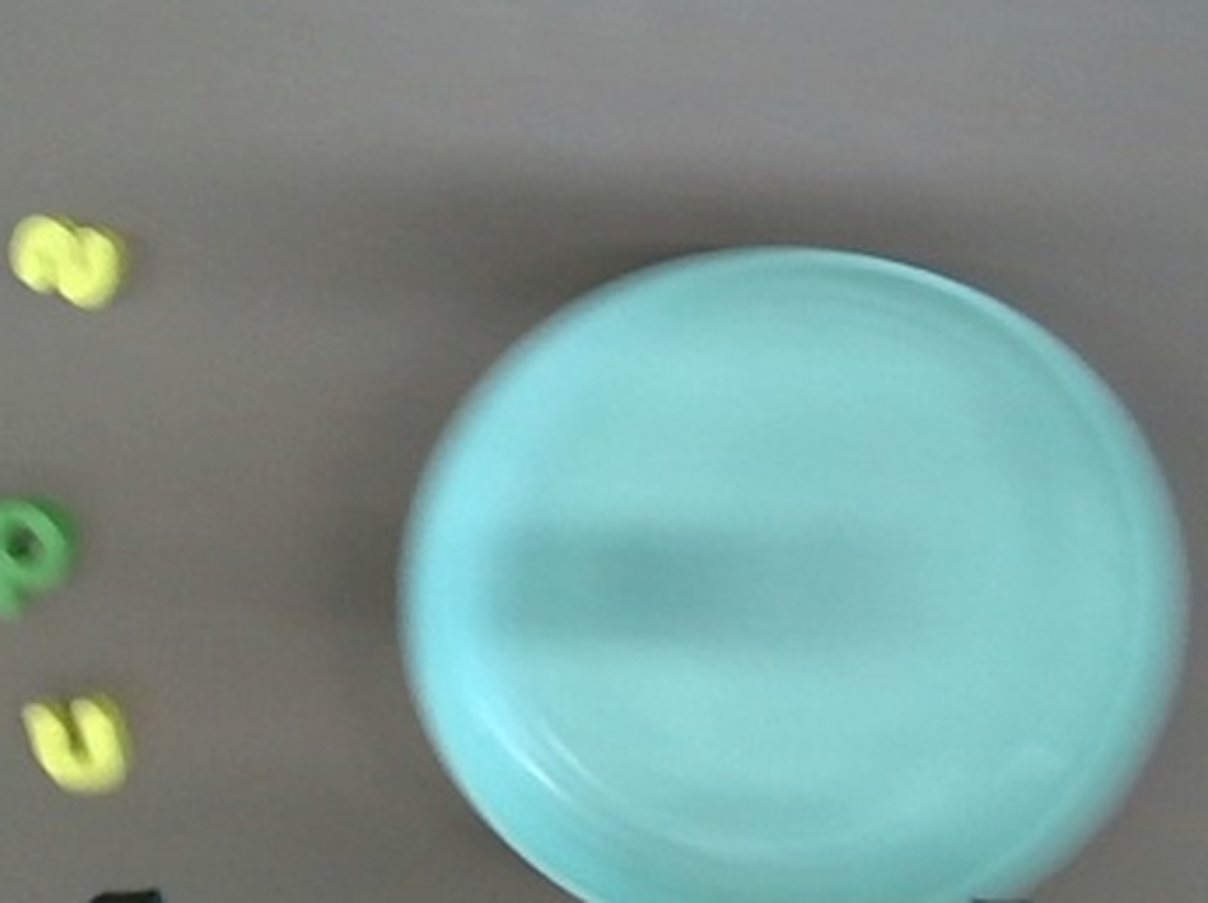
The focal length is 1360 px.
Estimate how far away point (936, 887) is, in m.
0.378
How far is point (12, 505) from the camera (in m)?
0.371
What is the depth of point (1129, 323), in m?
0.354
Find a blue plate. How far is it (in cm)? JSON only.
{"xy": [796, 558], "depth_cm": 36.7}
